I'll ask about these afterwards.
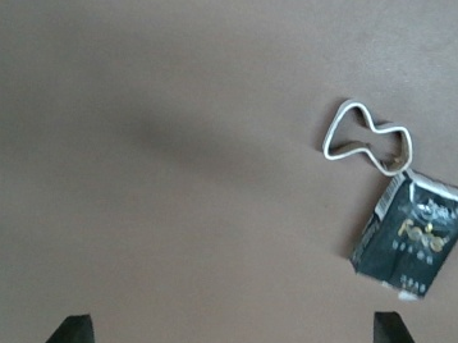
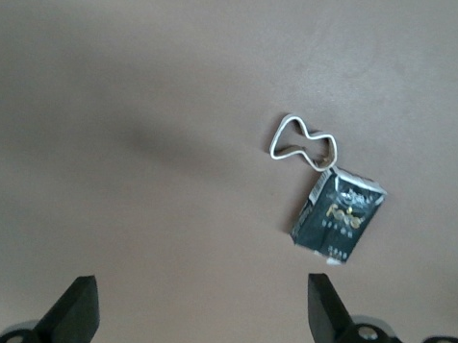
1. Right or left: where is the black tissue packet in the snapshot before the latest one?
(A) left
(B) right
B
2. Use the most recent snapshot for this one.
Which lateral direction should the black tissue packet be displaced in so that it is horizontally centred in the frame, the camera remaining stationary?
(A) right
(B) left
B
